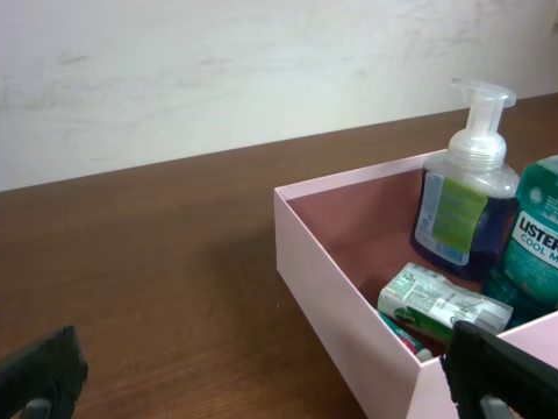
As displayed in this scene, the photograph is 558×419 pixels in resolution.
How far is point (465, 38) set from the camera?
699 mm

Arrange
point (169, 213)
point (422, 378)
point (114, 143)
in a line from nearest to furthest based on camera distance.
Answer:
point (422, 378) → point (169, 213) → point (114, 143)

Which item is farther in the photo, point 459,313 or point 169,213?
point 169,213

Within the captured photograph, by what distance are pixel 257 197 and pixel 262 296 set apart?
0.602 feet

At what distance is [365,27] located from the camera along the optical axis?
2.043ft

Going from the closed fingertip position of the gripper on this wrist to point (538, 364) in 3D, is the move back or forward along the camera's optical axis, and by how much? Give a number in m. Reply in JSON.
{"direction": "back", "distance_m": 0.024}

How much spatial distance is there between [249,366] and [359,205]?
0.592 ft

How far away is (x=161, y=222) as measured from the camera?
1.516 ft

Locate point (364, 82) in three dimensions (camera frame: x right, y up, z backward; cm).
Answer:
(15.1, 22.5, -67.2)

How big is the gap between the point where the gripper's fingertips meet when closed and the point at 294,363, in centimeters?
21.3

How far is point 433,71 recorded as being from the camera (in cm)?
71.0

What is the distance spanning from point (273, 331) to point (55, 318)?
0.658ft

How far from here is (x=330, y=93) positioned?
0.660 meters

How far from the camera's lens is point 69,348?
3.45 inches

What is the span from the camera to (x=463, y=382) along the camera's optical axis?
0.291 feet

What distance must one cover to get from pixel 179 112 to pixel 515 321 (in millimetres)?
506

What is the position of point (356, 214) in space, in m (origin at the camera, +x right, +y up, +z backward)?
(0.076, -0.005, -0.376)

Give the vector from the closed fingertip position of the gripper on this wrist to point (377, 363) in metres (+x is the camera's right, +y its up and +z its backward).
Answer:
(0.060, -0.055, -0.123)

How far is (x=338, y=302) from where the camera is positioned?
0.821 feet

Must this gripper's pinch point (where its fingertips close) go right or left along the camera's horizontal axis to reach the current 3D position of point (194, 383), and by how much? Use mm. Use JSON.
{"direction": "left", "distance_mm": 59}

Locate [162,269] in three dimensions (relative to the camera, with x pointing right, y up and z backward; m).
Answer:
(-0.122, -0.062, -0.389)

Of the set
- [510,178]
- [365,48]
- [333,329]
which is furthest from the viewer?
[365,48]

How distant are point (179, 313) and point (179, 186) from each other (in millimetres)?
246

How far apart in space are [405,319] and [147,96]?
46.9 centimetres

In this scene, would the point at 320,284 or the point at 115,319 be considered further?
the point at 115,319

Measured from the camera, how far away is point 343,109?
68.4 centimetres

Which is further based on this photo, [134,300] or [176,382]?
[134,300]
